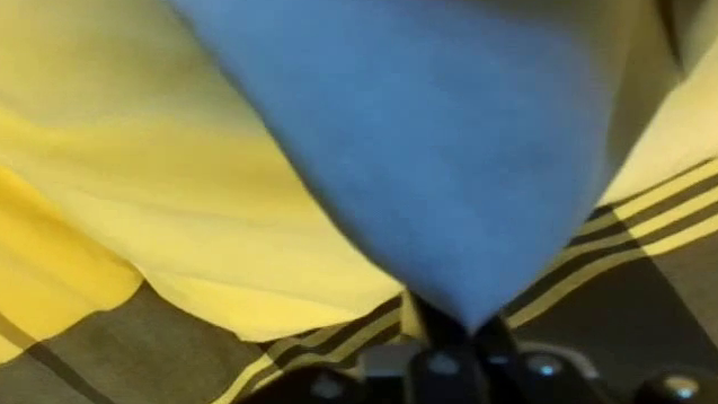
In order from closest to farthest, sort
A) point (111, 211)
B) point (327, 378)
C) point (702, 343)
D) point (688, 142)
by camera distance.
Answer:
point (327, 378), point (688, 142), point (111, 211), point (702, 343)

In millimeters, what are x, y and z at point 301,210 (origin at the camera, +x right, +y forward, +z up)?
(-15, 219, -2)

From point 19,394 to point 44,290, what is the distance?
0.064 metres

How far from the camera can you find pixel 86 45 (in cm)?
18.9

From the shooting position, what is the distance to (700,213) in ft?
0.967

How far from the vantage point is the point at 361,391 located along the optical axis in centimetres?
11.9

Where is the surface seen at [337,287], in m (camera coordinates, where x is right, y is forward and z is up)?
(-0.007, 0.259, -0.027)

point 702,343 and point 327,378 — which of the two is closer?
point 327,378

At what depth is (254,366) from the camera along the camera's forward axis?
0.332m

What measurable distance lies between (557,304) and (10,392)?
22.6 cm

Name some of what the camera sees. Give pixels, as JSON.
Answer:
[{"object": "towel", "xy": [430, 110]}]

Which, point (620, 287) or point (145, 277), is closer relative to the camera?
point (145, 277)

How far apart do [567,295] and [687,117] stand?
0.399 feet

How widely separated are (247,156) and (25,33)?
5.9cm

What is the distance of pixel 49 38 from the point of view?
7.43 inches

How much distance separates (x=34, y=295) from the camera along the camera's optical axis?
30.5 centimetres

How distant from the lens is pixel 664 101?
191 mm

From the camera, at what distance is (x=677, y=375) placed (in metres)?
0.125
